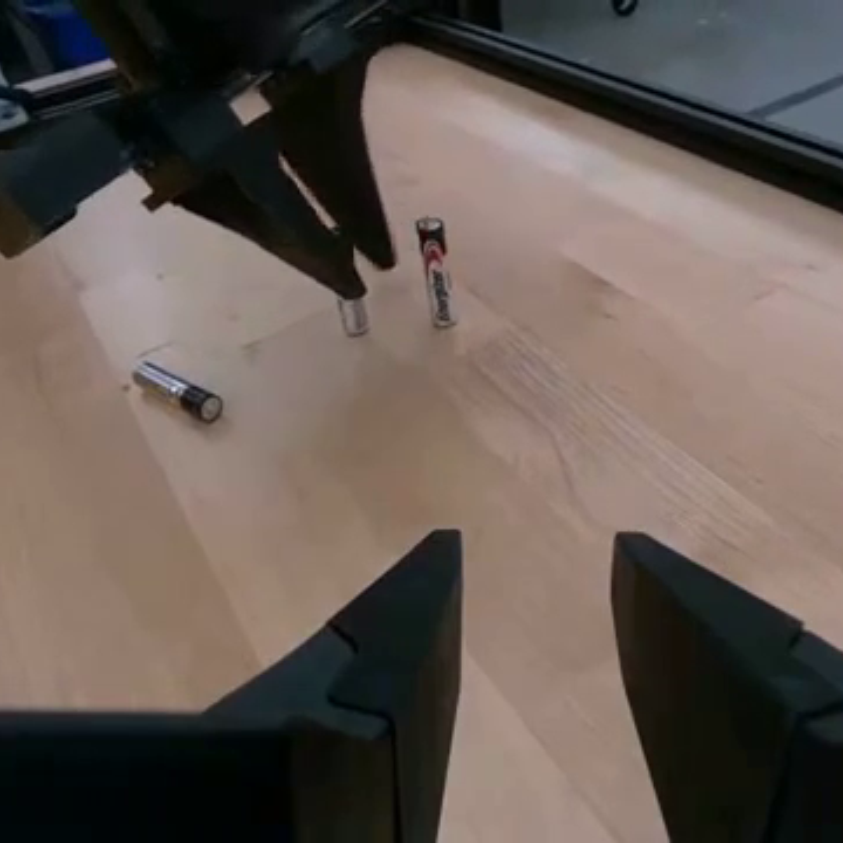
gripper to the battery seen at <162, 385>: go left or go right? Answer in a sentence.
Relative to the gripper, the battery seen at <162, 385> is on the left.
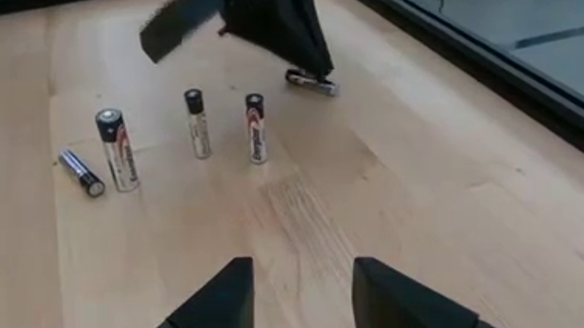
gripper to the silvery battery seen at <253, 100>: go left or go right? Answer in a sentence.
Relative to the gripper, the silvery battery seen at <253, 100> is on the left.
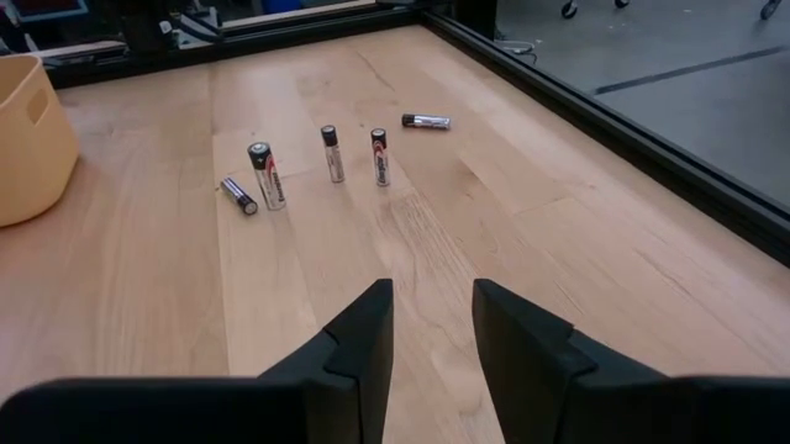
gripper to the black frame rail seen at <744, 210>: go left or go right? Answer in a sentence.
Relative to the gripper, the black frame rail seen at <744, 210> is on the right.
